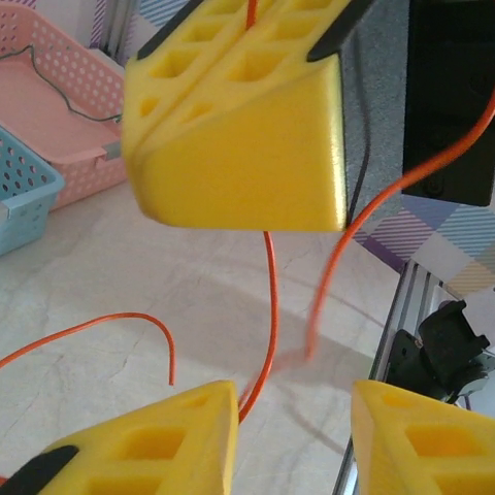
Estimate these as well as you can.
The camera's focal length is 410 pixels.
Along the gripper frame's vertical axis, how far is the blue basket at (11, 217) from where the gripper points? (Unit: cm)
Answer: down 5.5
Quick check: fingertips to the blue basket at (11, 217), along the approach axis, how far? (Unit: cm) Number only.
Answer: 25.7
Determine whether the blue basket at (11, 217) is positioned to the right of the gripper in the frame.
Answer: No.
